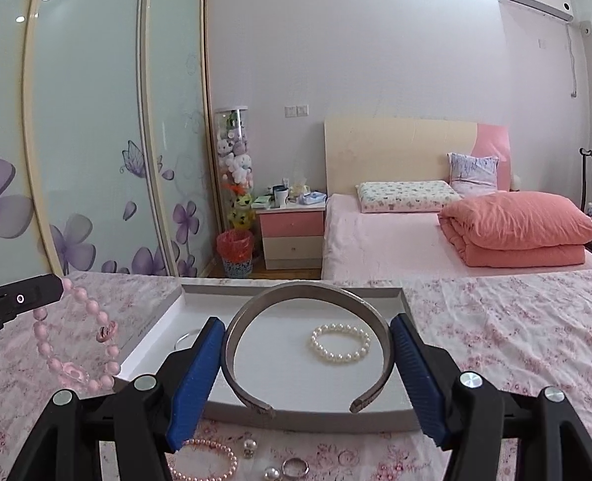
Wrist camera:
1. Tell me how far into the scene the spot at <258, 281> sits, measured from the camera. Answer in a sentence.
The spot at <258, 281> has a depth from the camera of 51.4 centimetres.
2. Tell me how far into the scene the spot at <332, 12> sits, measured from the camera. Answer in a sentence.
The spot at <332, 12> has a depth from the camera of 183.9 centimetres.
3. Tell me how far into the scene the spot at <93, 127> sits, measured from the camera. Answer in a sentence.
The spot at <93, 127> has a depth from the camera of 105.2 centimetres.
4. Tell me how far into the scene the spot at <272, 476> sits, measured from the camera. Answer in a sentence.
The spot at <272, 476> has a depth from the camera of 18.5 centimetres.
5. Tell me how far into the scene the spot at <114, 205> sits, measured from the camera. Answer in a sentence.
The spot at <114, 205> has a depth from the camera of 124.1 centimetres.
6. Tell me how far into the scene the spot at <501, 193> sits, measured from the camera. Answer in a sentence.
The spot at <501, 193> has a depth from the camera of 121.6 centimetres.
